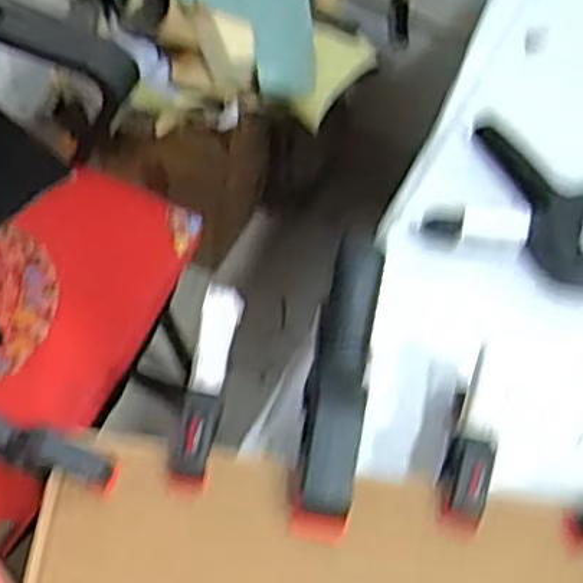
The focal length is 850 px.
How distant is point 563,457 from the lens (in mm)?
541

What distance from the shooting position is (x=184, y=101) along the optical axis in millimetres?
1126

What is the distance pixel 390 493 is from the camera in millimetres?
478

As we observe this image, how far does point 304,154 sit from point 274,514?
3.012 ft

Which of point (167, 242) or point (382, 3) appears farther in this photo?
point (382, 3)

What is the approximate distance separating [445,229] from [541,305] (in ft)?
0.272

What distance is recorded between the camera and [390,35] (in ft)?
3.973

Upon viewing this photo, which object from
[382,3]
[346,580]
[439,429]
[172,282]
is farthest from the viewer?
[382,3]

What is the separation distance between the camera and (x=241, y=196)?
1220 millimetres

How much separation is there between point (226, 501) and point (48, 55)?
59.0 centimetres

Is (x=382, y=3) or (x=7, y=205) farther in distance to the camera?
(x=382, y=3)

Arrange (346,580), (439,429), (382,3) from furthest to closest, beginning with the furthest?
1. (382,3)
2. (439,429)
3. (346,580)

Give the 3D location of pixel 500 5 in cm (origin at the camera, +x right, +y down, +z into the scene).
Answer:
(16.5, -22.7, 72.0)

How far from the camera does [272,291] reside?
1.390 metres

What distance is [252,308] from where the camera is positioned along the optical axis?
4.590ft

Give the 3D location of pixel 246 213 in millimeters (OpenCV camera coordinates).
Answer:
(-66, -111, 1247)

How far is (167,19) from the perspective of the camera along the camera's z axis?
108.9 centimetres

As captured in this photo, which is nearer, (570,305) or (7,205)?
(570,305)

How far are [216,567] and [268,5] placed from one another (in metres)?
0.860

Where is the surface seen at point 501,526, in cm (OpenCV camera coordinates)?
(11.6, 13.0, 46.8)

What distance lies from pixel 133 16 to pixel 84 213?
0.916 ft

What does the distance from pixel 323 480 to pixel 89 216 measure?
0.601 m

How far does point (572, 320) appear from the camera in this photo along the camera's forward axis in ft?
1.919
